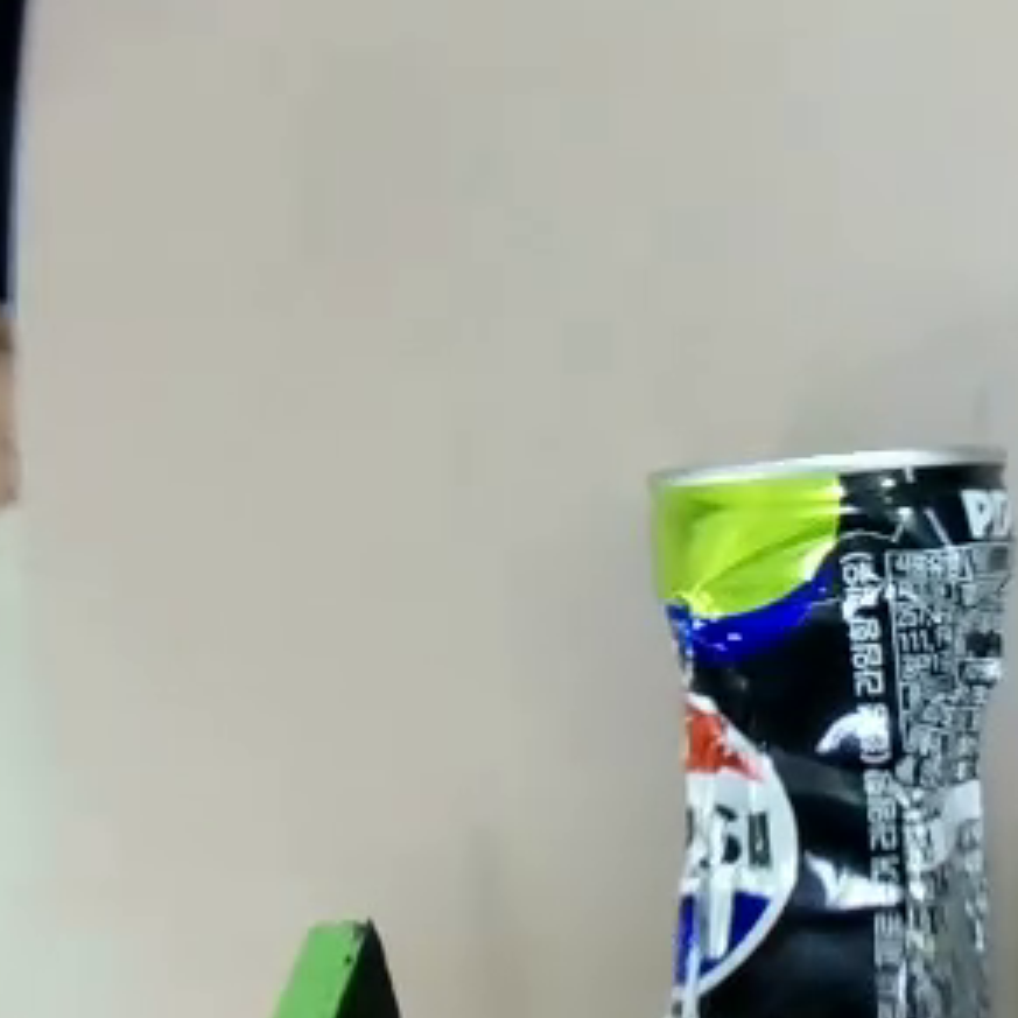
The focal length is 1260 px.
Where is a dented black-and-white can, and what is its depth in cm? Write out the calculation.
Position in the image: (841, 837)
Edges: (682, 846), (983, 839)
Apparent size = √((983 - 682)² + (846 - 839)²) = 301 px
True size ≈ 3.9 cm
Distance = focal length · true size / apparent size = 1260 · 3.9 / 301 = 16.3 cm
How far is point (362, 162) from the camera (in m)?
0.211
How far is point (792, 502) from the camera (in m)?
0.144
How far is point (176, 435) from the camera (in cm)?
22.1
